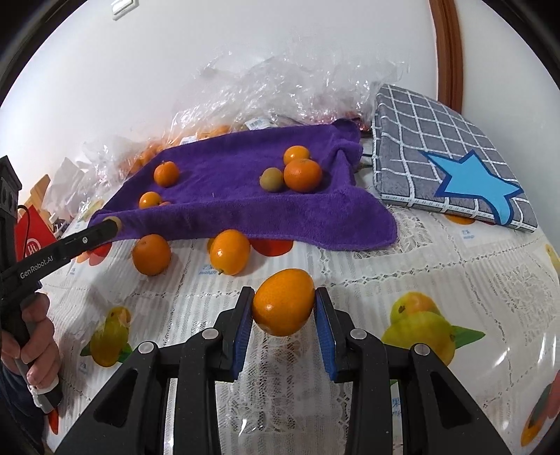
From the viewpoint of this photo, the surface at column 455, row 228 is 16.3 centimeters away.
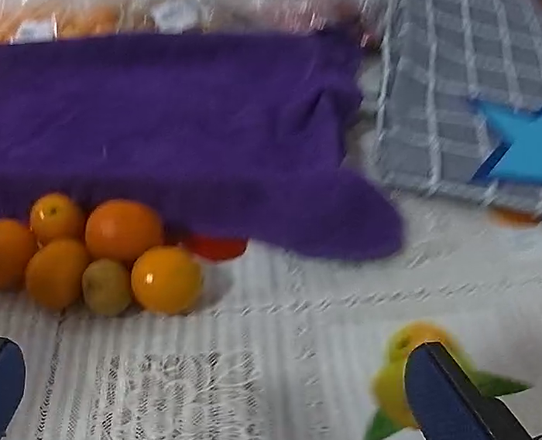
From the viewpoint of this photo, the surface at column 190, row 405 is 19.8 centimeters away.
